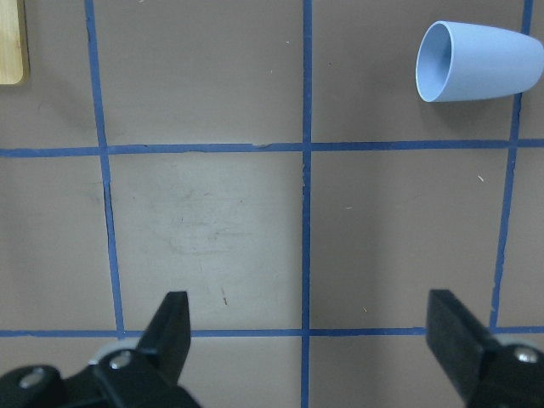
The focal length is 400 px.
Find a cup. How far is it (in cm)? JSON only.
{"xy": [467, 61], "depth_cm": 37.4}
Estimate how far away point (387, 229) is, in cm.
48.0
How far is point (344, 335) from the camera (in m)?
0.509
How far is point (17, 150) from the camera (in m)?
0.463
